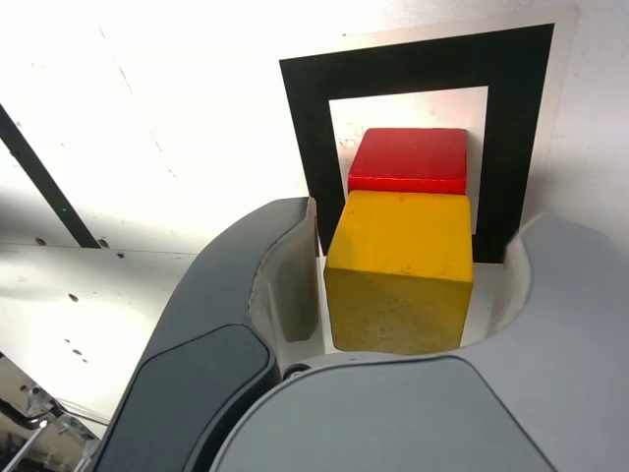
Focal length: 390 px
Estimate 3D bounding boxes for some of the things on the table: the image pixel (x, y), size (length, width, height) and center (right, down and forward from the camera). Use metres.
red block: [406, 160]; [0.039, 0.007, 0.039]; [0.036, -0.031, 0.146] m

